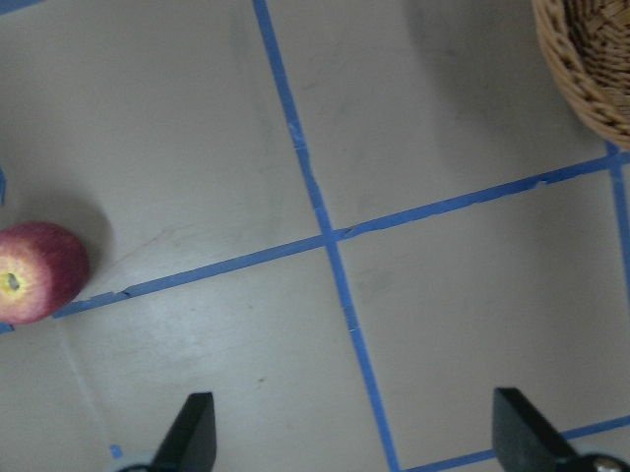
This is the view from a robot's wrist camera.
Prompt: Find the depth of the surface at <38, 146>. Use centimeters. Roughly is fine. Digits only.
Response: 36

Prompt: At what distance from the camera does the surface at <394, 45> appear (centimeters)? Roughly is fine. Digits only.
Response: 34

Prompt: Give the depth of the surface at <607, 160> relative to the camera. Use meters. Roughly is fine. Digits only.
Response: 0.36

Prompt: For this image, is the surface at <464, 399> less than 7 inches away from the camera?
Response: Nope

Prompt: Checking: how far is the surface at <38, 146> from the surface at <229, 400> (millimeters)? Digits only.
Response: 267

